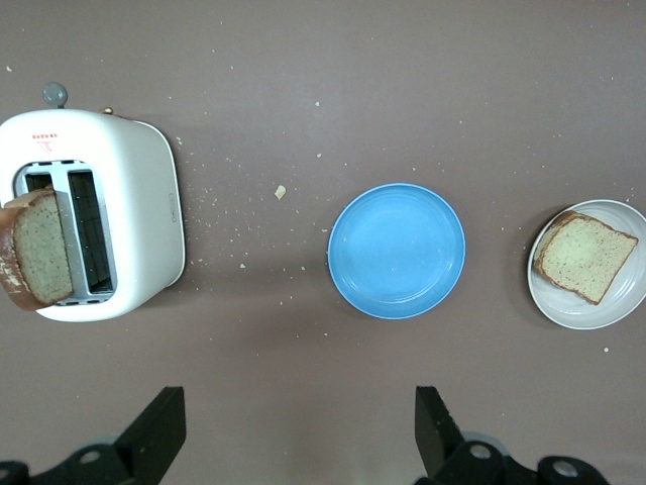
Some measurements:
Distance from the fingertips to the blue plate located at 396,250: 436 mm.
In its own frame, the gripper should go toward the toaster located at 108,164 by 211 mm left and 125 mm up.
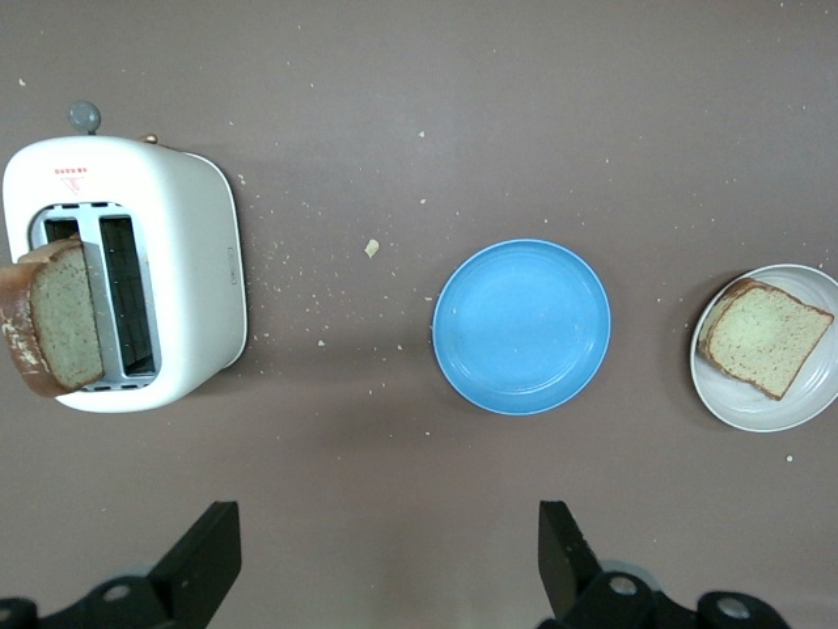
Distance from the fingertips to the slice located at 47,317: 315 mm.
In its own frame, the gripper should go toward the blue plate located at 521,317 by 122 mm right and 29 mm up.
